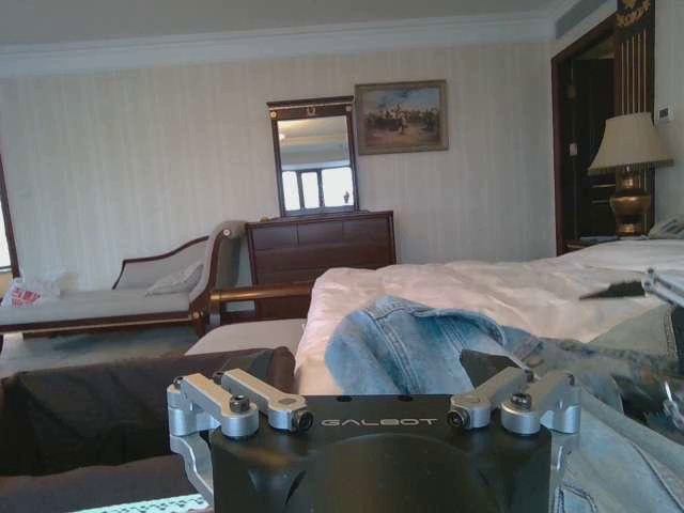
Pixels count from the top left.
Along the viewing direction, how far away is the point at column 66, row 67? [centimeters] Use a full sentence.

The distance between the lens and the point at column 66, row 67 is 345.1 centimeters.

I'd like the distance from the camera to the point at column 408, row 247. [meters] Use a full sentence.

The depth of the point at column 408, row 247 is 3.759 meters.

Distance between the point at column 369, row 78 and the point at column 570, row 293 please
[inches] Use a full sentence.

A straight line from the point at column 369, row 78 to the point at column 570, row 293 would be 121.8 inches long.

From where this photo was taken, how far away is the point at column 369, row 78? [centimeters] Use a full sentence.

In camera coordinates, the point at column 369, row 78 has a depth of 361.0 centimeters.

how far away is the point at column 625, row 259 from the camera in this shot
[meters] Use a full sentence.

The point at column 625, row 259 is at a depth of 1.436 meters.

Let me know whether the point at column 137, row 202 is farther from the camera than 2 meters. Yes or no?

yes

